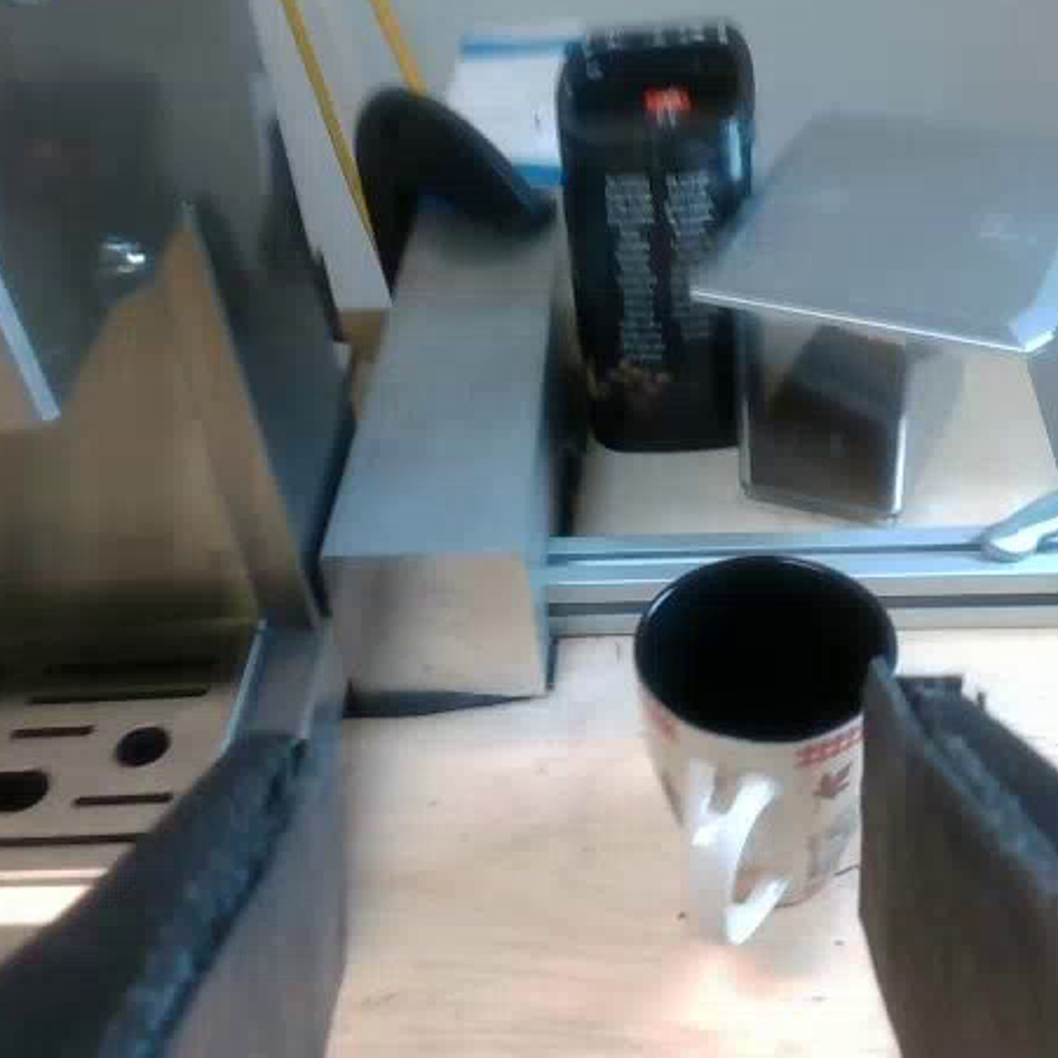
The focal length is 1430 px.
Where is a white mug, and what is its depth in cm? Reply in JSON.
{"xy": [782, 756], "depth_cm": 41.5}
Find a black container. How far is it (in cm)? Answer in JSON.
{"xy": [653, 238], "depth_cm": 61.7}
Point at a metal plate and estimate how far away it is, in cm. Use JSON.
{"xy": [913, 228], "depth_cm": 58.4}
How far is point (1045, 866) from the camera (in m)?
0.091
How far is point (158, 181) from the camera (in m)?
0.414
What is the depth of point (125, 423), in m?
0.484
